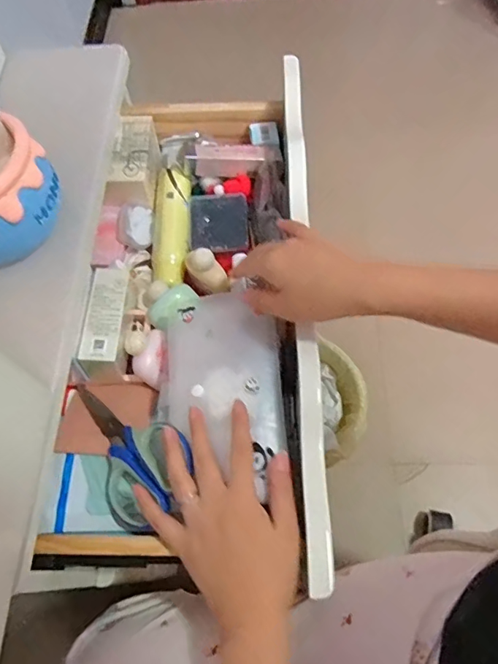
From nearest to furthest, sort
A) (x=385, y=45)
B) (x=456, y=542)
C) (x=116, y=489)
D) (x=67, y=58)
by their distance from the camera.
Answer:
(x=116, y=489)
(x=456, y=542)
(x=67, y=58)
(x=385, y=45)

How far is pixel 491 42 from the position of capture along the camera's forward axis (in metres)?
1.293

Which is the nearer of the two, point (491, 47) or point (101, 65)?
point (101, 65)

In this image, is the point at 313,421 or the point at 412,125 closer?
the point at 313,421

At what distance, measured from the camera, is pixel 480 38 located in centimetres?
130.7

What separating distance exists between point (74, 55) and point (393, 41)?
121.3 centimetres

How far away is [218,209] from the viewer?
58.5 cm

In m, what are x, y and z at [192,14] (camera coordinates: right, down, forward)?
(-0.180, -1.010, 1.504)

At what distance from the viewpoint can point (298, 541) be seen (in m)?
0.357

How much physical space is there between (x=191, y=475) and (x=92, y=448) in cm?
12.2

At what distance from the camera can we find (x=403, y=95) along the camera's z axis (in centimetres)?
150.2

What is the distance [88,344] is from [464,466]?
0.719 meters

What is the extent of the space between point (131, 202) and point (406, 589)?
0.495 m

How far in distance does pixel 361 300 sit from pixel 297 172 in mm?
200

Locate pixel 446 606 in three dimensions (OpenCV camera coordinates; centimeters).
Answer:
(15.4, 21.4, 36.8)

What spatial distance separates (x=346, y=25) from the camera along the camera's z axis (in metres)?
1.443

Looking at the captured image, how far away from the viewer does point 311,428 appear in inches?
15.55

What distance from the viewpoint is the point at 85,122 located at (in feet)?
1.924

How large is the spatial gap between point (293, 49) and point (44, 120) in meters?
1.231

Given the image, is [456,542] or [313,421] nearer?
[313,421]

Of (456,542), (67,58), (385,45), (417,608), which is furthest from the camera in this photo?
(385,45)

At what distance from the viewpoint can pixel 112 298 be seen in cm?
48.5

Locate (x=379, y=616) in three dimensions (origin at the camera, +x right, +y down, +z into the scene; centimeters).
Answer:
(10.2, 22.3, 37.0)
